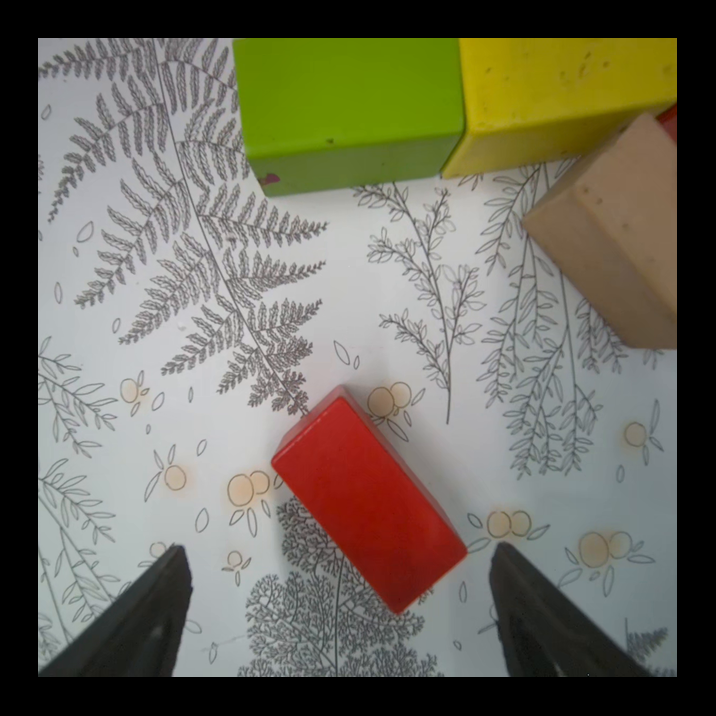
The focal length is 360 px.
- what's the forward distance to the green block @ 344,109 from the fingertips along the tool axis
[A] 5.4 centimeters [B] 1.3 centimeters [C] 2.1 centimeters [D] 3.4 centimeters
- A
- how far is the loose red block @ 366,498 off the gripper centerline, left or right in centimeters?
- 0.9 centimeters to the right
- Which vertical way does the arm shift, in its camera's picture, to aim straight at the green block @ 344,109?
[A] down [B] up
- B
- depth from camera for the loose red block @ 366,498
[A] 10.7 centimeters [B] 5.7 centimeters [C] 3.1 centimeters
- A
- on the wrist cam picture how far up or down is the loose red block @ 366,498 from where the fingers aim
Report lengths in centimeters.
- 0.6 centimeters up
